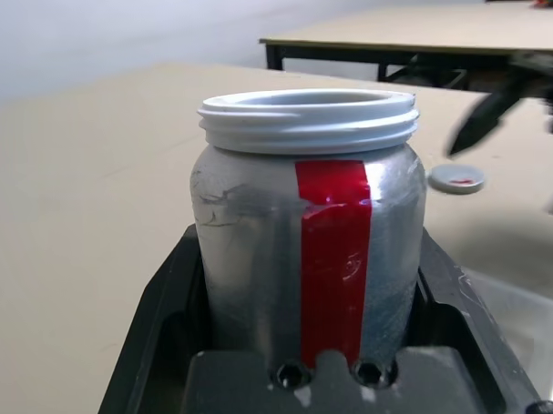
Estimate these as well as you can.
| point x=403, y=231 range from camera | 7.2 cm |
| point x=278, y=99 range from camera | 9.2 cm |
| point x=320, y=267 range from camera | 6.7 cm |
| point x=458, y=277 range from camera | 8.2 cm |
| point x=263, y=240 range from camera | 6.6 cm |
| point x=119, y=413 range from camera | 5.9 cm |
